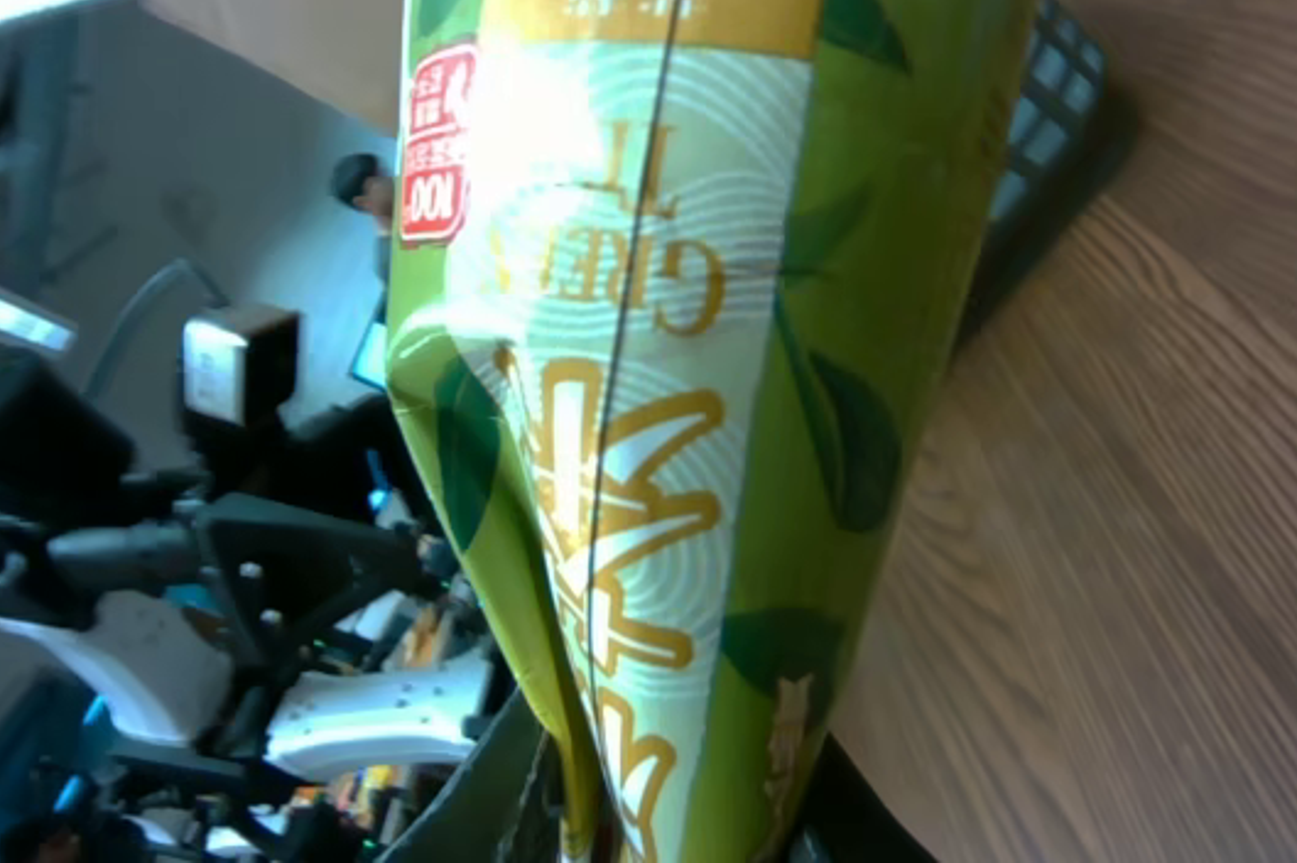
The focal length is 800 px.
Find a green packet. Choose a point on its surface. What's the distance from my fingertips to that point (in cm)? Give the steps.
Where the fingertips would meet: at (658, 710), depth ≈ 9.5 cm
Green packet: at (702, 150), depth ≈ 6.1 cm
Forward = object depth - fingertip depth = 6.1 - 9.5 = -3.4 cm
Right of the fingertips ≈ 0.3 cm
Down from the fingertips ≈ -5.5 cm
Total distance = √(forward² + right² + down²) = √((-3.4)² + 0.3² + (-5.5)²) = 6.5 cm
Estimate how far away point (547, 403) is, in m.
0.065
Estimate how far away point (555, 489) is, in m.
0.067
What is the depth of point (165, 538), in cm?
33.8
